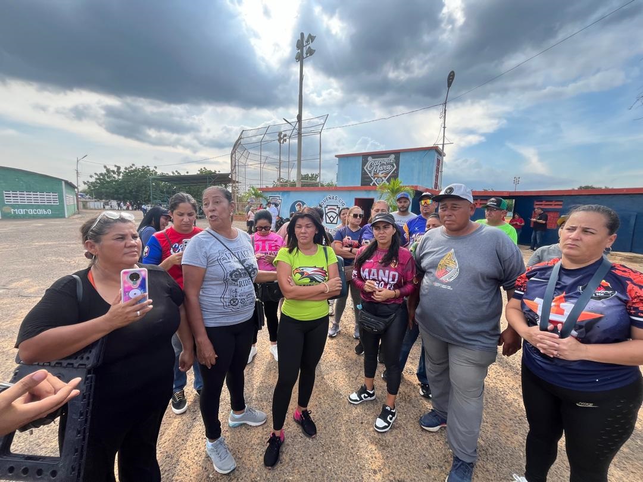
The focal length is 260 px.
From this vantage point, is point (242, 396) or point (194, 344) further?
point (242, 396)

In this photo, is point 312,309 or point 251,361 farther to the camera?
point 251,361

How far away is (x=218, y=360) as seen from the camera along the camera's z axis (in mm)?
2008

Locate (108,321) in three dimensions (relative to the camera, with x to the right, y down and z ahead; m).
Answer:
(-1.05, 0.39, 1.27)

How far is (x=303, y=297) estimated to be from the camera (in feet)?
6.94

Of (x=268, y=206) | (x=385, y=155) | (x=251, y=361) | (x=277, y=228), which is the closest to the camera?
(x=251, y=361)

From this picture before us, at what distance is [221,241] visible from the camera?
2053 mm

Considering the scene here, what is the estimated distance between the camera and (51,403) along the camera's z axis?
0.97 meters

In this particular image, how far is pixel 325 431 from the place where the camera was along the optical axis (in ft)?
7.97

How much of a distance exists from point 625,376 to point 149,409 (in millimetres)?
2778

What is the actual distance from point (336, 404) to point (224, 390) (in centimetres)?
127

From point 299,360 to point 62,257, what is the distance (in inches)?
418

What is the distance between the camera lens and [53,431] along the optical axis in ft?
7.63

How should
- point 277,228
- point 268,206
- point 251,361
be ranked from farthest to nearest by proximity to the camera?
point 268,206
point 277,228
point 251,361

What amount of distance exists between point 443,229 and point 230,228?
1894 millimetres

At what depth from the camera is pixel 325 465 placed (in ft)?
6.91

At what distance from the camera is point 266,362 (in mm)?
3512

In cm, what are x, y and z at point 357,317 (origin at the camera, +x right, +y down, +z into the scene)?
(53, 112, 376)

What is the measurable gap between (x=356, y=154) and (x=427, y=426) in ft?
70.7

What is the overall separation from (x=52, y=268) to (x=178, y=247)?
7843 mm

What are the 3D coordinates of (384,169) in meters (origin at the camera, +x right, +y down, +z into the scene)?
(5.08, -5.80, 20.88)

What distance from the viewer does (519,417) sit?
2.65 metres

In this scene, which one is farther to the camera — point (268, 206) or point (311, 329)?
point (268, 206)
